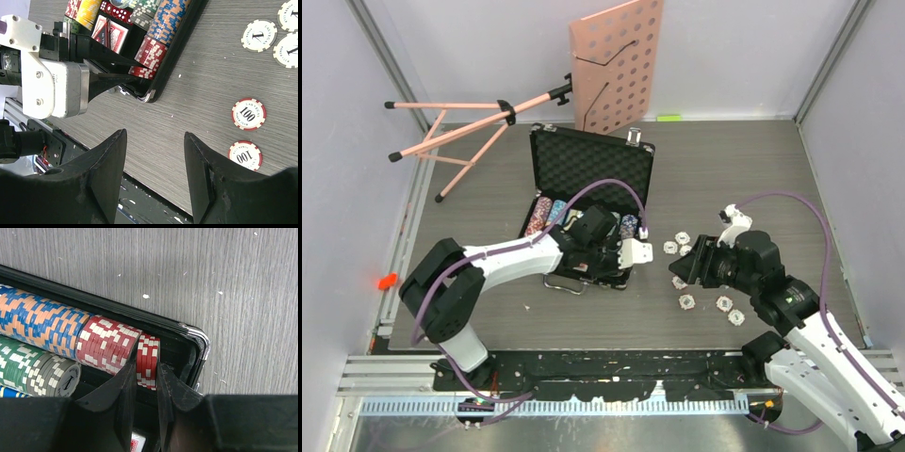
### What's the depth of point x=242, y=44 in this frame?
25.0 cm

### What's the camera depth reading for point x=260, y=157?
23.2 cm

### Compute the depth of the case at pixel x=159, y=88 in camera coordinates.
30.8 cm

